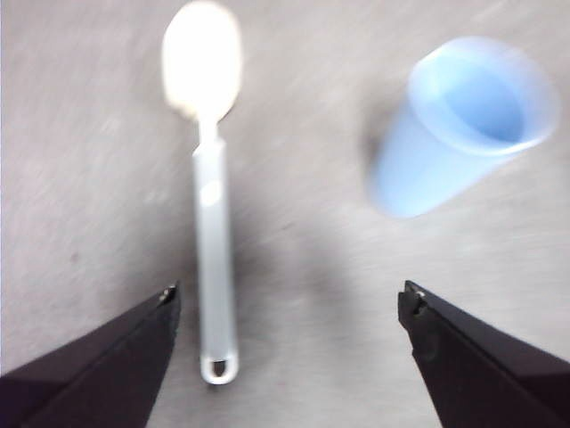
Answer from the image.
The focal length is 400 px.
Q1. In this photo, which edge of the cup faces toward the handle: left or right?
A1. left

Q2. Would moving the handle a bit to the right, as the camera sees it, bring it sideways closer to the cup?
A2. yes

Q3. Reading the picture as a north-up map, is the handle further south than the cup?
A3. yes

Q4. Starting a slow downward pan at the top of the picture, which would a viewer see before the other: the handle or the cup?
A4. the cup

